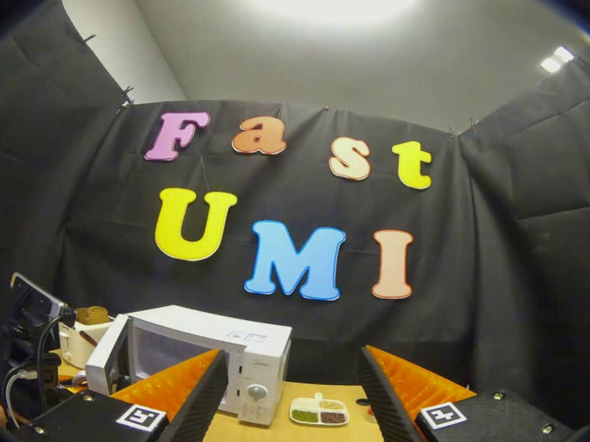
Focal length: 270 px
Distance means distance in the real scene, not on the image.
Prompt: Measure the straight-line distance from point (335, 163) to point (245, 54).
Response: ~193.4 cm

Prompt: Let me know the depth of point (371, 224).
Response: ~98.5 cm

Prompt: what depth is point (320, 54) at
Response: ~193.4 cm

Prompt: What depth would a depth sensor at the camera report for point (377, 280)?
Response: ~90.7 cm

Prompt: Between point (351, 122) and point (161, 218), what's the distance?
Response: ~99.7 cm

Prompt: Distance of point (245, 54) from the lens?
Response: ~199.9 cm

Prompt: how far is point (377, 280) from point (320, 54) in real life
Response: ~226.1 cm

Prompt: Which one's further back, point (161, 218) or point (351, 122)?
Response: point (351, 122)

